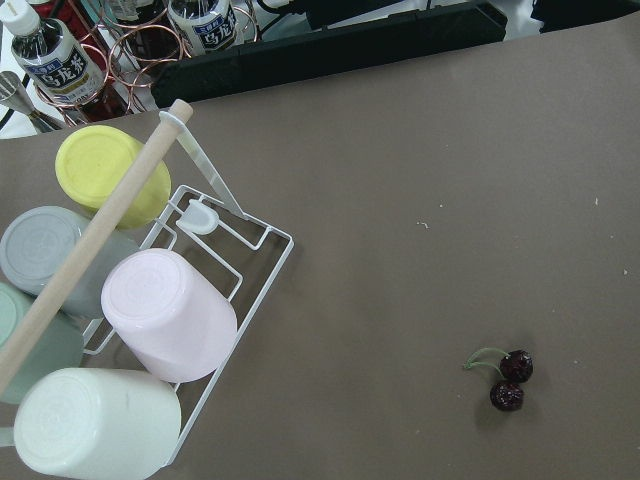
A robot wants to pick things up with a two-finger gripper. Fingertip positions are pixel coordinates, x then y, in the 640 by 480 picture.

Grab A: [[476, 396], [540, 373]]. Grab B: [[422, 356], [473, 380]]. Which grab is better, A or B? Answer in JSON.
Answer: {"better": "A", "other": "misses"}

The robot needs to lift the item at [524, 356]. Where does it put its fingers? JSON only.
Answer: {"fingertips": [[481, 369], [535, 392]]}

